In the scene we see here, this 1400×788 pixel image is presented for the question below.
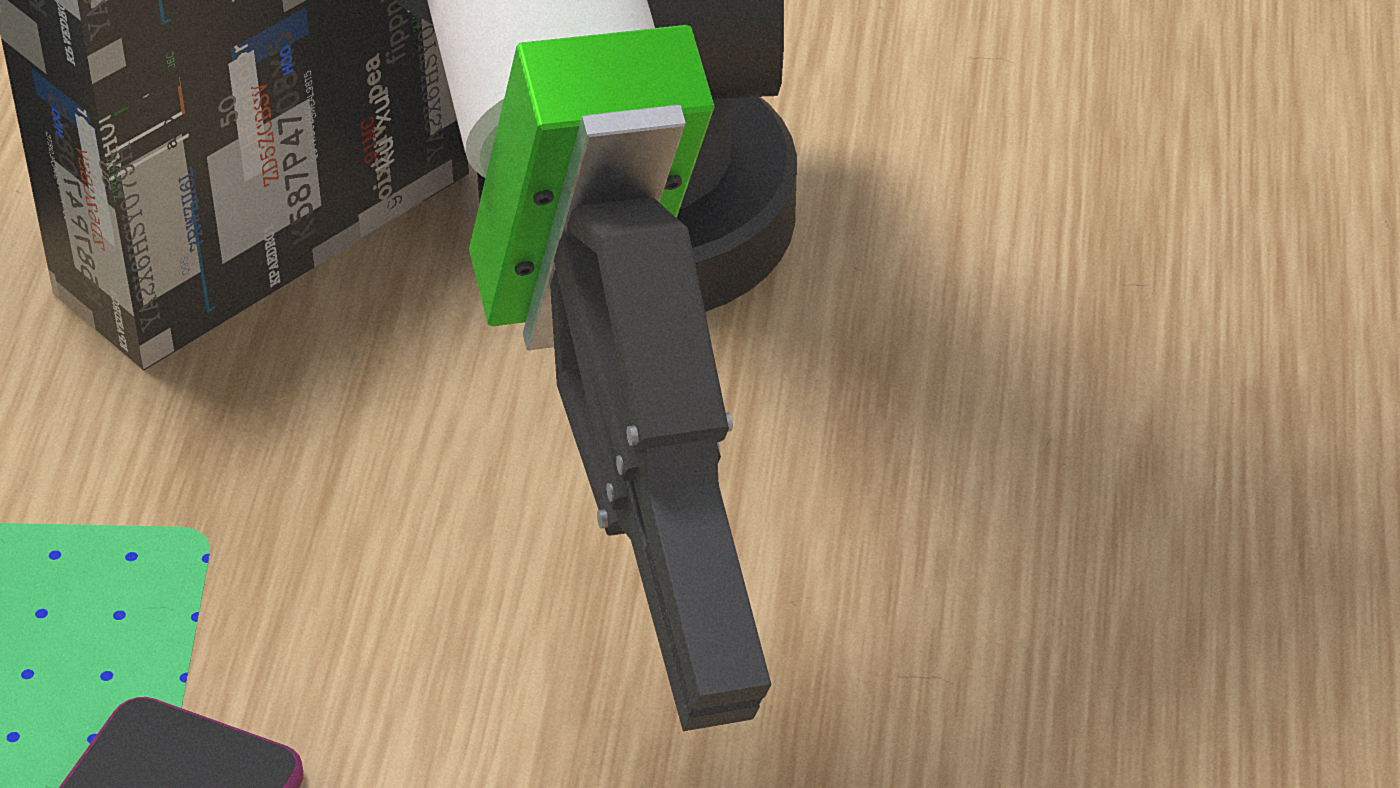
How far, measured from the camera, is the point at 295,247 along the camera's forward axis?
3.869ft

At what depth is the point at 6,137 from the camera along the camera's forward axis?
1.249 m

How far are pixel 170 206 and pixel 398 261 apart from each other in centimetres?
11.1

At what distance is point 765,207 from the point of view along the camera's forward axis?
1.168 meters

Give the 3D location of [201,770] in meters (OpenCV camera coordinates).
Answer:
(-0.163, 0.123, 1.013)

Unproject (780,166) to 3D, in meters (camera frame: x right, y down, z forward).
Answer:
(0.031, -0.087, 1.184)

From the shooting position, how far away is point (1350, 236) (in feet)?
3.965

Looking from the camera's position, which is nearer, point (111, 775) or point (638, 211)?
point (638, 211)

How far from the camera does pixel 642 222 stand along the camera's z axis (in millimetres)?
729

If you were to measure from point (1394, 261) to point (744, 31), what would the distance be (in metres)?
0.285

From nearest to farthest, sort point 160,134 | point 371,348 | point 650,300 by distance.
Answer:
point 650,300
point 160,134
point 371,348

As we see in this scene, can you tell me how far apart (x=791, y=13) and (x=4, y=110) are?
32.8 centimetres

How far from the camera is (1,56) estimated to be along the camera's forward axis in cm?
128.5

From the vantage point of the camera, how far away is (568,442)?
3.707 ft

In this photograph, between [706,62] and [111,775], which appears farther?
[706,62]

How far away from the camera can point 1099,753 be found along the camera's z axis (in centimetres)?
103.0

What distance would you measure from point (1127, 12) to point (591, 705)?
43.2cm

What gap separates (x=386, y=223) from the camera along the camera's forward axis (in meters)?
1.211

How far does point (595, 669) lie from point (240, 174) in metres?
0.233

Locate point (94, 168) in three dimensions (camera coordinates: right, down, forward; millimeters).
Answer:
(-214, -80, 1092)

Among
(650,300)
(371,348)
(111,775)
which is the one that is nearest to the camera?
(650,300)

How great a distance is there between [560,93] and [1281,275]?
536 millimetres

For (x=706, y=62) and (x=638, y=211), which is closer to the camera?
(x=638, y=211)
